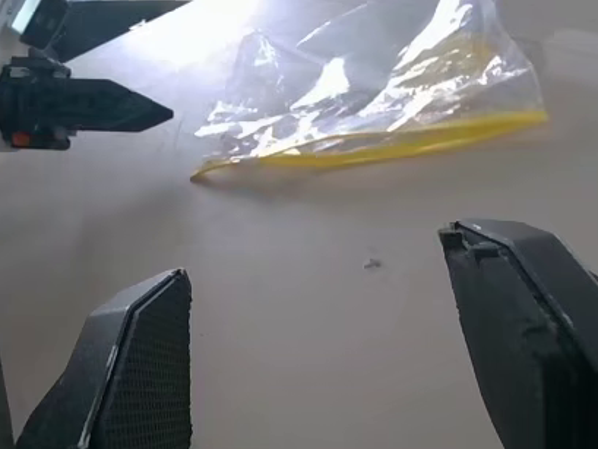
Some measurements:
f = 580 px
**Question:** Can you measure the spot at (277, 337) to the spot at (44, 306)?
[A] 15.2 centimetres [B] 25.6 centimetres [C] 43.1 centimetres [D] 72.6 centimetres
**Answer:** A

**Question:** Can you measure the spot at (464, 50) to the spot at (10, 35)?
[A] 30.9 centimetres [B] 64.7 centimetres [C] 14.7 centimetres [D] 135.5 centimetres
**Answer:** A

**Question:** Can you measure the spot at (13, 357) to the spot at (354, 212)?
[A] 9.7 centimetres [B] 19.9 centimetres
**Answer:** B

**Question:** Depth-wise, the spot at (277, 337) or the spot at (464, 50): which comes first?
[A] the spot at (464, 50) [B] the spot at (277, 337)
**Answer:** B

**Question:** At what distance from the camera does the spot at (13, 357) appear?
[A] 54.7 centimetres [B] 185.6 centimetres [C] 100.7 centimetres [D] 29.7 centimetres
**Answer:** D

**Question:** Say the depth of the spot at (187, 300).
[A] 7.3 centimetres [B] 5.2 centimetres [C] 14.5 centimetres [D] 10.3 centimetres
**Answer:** D

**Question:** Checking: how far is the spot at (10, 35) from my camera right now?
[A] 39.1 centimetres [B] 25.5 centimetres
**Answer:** A

